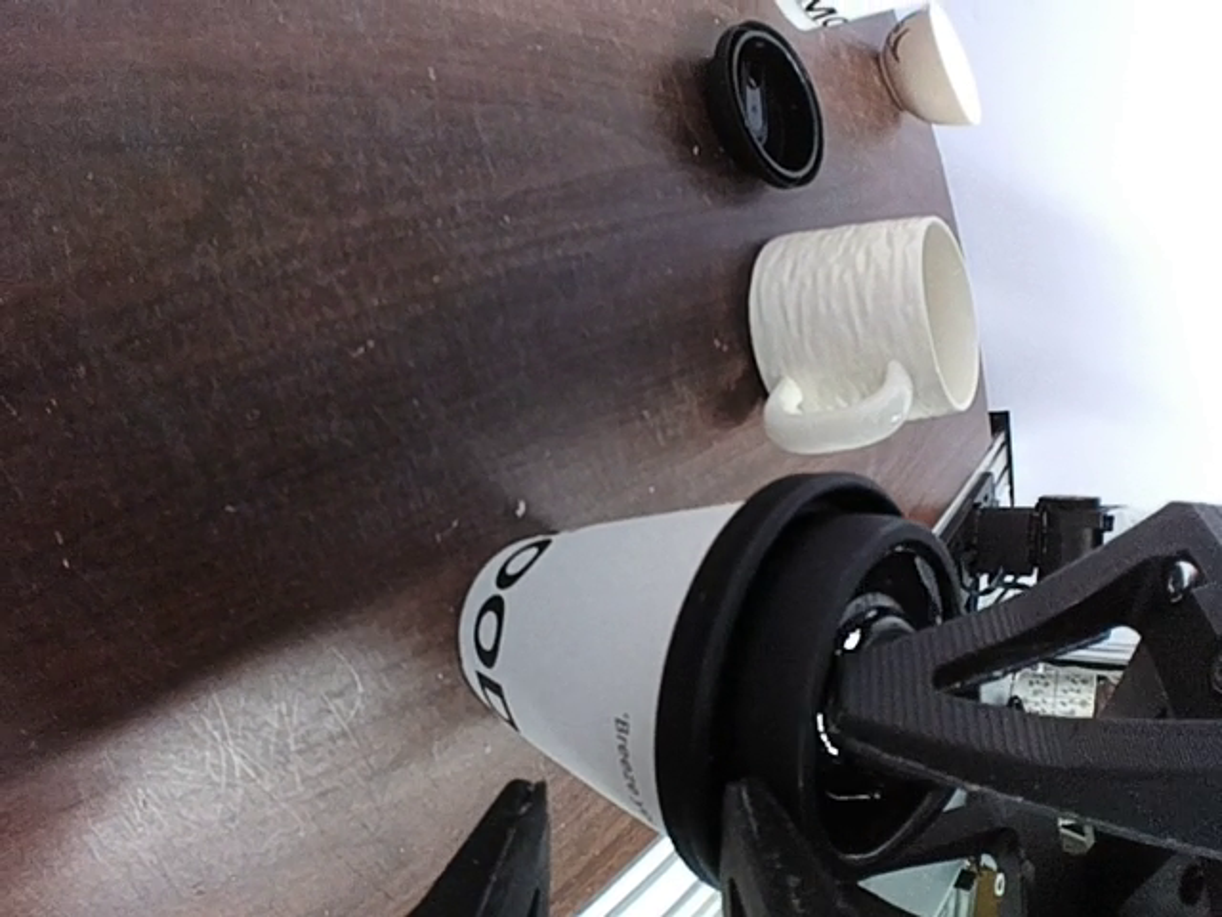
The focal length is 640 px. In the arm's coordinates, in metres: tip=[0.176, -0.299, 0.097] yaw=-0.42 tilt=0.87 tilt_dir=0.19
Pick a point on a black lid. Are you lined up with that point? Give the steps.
Black lid: pixel (760, 96)
Going straight down, the gripper lands at: (387, 676)
Error right in the picture ≈ 0.179 m
Error up in the picture ≈ 0.257 m
Picture right, in the arm's axes = (cos(yaw), sin(yaw)) = (cos(-0.42), sin(-0.42)) = (0.913, -0.408)
Picture up, in the arm's axes = (-sin(yaw), cos(yaw)) = (0.408, 0.913)
Move = error right × picture right + error up × picture up = 0.179 × (0.913, -0.408) + 0.257 × (0.408, 0.913) = (0.268, 0.162) m
Goal = tip + move = (0.176, -0.299) + (0.268, 0.162) = (0.444, -0.137) m
Length of the move = √(0.268² + 0.162²) = 0.313 m
Lined up (within 0.02 m)? 0.313 ≥ 0.02, so no
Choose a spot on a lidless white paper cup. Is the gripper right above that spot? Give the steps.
Lidless white paper cup: pixel (566, 621)
Going straight down, the gripper lands at: (387, 676)
Error right in the picture ≈ 0.019 m
Error up in the picture ≈ 0.023 m
Picture right, in the arm's axes = (cos(yaw), sin(yaw)) = (cos(-0.42), sin(-0.42)) = (0.913, -0.408)
Picture up, in the arm's axes = (-sin(yaw), cos(yaw)) = (0.408, 0.913)
Move = error right × picture right + error up × picture up = 0.019 × (0.913, -0.408) + 0.023 × (0.408, 0.913) = (0.027, 0.013) m
Goal = tip + move = (0.176, -0.299) + (0.027, 0.013) = (0.203, -0.286) m
Length of the move = √(0.027² + 0.013²) = 0.030 m
Lined up (within 0.02 m)? 0.030 ≥ 0.02, so no
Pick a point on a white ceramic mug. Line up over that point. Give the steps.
White ceramic mug: pixel (863, 316)
Going straight down, the gripper lands at: (387, 676)
Error right in the picture ≈ 0.169 m
Error up in the picture ≈ 0.124 m
Picture right, in the arm's axes = (cos(yaw), sin(yaw)) = (cos(-0.42), sin(-0.42)) = (0.913, -0.408)
Picture up, in the arm's axes = (-sin(yaw), cos(yaw)) = (0.408, 0.913)
Move = error right × picture right + error up × picture up = 0.169 × (0.913, -0.408) + 0.124 × (0.408, 0.913) = (0.205, 0.044) m
Goal = tip + move = (0.176, -0.299) + (0.205, 0.044) = (0.381, -0.255) m
Length of the move = √(0.205² + 0.044²) = 0.210 m
Already lined up (within 0.02 m)? 0.210 ≥ 0.02, so no
